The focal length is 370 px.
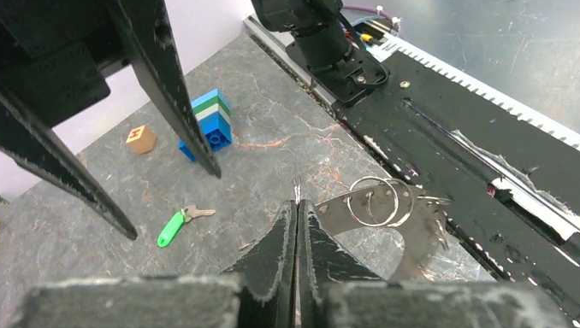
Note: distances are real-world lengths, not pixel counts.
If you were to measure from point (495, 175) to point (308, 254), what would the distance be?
0.27m

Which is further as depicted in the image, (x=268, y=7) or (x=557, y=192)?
(x=268, y=7)

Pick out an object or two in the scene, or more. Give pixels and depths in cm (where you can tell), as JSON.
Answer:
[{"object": "keyring", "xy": [368, 225]}, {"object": "wooden cube", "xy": [140, 138], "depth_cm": 58.0}]

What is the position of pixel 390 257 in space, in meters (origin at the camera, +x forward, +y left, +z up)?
(0.306, -0.084, -0.078)

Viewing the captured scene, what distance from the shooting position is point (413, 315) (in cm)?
3.1

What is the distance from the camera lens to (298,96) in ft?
1.65

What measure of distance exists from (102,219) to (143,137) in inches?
5.38

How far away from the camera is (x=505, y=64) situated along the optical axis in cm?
37.0

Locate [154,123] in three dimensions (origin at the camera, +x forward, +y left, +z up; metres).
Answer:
(0.648, 0.234, 0.071)

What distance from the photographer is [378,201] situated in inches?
13.54

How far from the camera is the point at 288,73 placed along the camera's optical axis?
0.56m

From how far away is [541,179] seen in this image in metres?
0.28

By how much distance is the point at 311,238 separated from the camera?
0.10 metres

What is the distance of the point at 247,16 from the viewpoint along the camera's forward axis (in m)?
0.74

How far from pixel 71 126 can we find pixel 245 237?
51.3cm

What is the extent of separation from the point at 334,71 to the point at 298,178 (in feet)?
0.52

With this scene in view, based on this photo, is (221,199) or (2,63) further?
(221,199)

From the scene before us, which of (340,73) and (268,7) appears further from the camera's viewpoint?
(340,73)
